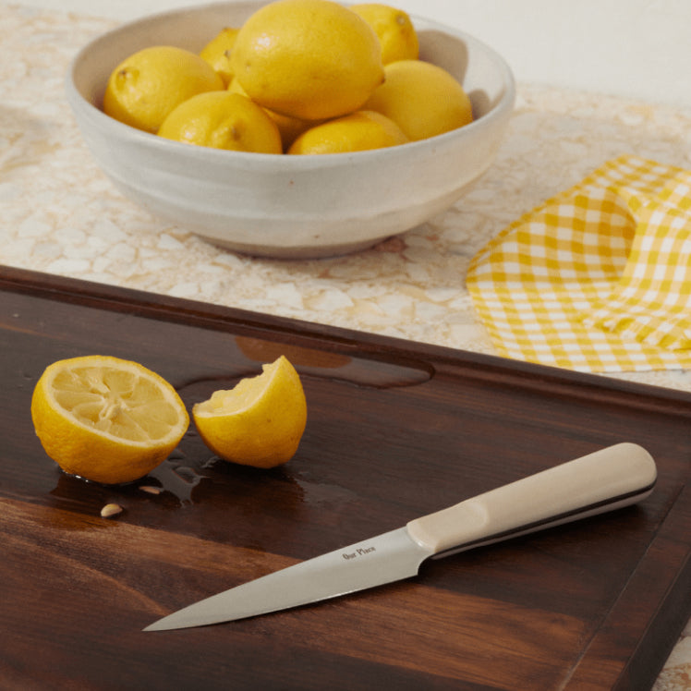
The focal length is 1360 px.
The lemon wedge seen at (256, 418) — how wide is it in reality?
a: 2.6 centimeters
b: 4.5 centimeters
b: 4.5 centimeters
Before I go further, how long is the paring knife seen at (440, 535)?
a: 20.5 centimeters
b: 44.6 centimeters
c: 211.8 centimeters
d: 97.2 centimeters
a: 20.5 centimeters
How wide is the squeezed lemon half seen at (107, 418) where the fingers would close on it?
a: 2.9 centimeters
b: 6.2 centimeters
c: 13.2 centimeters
b: 6.2 centimeters
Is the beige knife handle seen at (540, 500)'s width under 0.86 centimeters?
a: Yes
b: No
b: No
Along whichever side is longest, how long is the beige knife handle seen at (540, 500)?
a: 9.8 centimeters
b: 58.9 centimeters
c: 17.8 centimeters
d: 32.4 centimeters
a: 9.8 centimeters
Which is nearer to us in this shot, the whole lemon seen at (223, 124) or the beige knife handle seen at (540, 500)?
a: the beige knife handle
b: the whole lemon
a: the beige knife handle
